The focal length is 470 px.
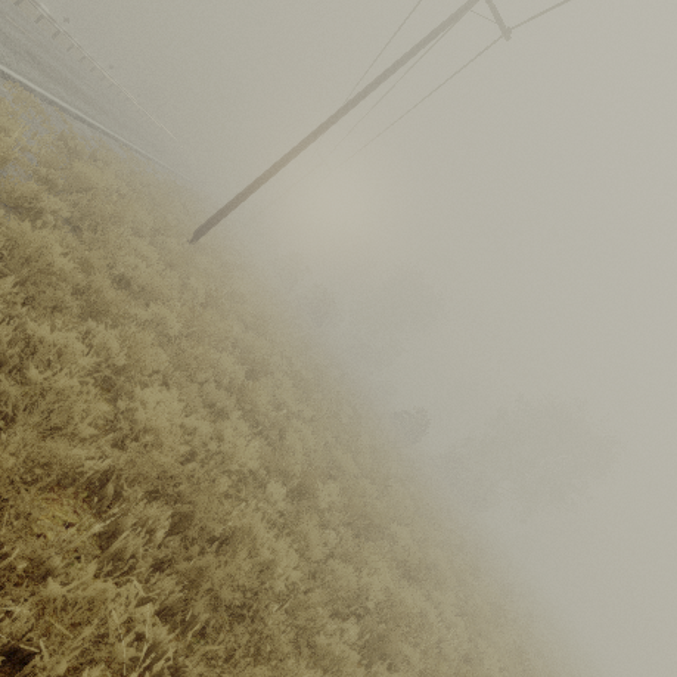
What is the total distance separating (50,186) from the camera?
26.4ft

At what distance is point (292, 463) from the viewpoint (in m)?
6.87

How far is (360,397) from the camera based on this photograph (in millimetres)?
27241

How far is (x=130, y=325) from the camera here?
6.59 meters

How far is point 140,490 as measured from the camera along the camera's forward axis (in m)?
3.75

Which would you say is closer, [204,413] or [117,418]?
[117,418]

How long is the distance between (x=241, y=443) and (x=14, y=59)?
12682mm

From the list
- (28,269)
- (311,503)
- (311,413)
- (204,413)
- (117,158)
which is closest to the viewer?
(28,269)

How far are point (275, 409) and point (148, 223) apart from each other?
5.41 m

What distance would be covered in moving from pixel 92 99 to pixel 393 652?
75.6 ft

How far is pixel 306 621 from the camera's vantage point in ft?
13.9

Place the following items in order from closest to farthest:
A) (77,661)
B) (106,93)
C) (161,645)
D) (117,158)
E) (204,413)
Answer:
(77,661)
(161,645)
(204,413)
(117,158)
(106,93)

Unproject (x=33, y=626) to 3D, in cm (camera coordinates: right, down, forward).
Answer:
(-157, 149, 237)

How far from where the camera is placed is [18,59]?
1331 centimetres

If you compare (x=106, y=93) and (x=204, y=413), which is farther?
(x=106, y=93)

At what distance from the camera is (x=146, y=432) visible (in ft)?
14.9

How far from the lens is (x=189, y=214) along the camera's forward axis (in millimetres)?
19115

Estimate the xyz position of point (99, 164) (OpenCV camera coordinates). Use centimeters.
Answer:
(-558, -400, 1199)

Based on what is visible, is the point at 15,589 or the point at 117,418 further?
the point at 117,418

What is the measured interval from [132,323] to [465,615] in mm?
9521
